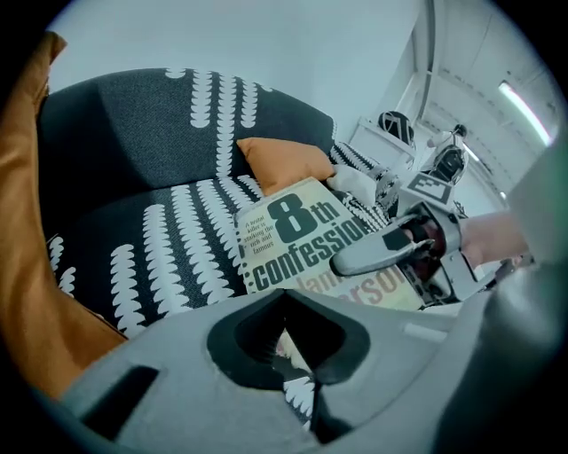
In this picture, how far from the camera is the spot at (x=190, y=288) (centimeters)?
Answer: 15.5
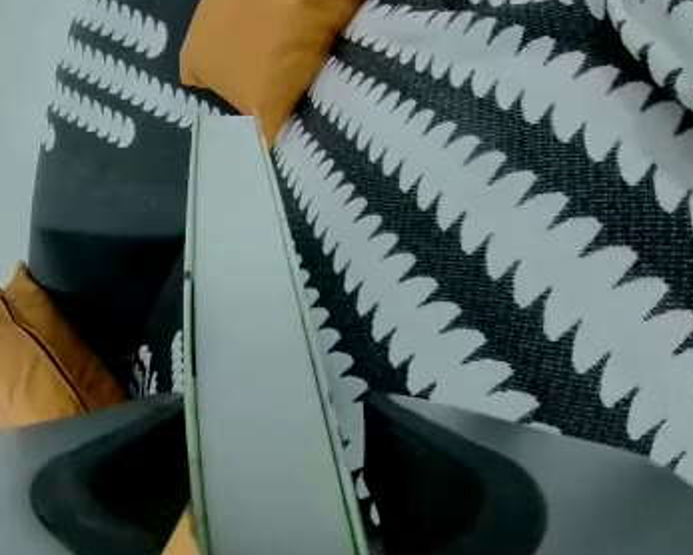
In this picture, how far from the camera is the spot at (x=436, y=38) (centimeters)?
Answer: 16.4
